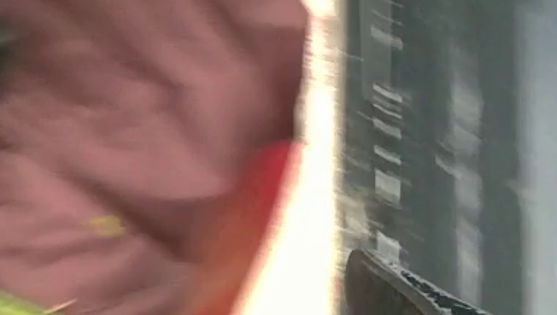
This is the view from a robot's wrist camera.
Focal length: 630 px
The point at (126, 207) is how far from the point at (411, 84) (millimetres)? 234 millimetres.
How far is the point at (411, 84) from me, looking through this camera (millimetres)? 500 millimetres.
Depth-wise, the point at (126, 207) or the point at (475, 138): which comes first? The point at (126, 207).
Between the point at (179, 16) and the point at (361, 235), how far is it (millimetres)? 210 millimetres.
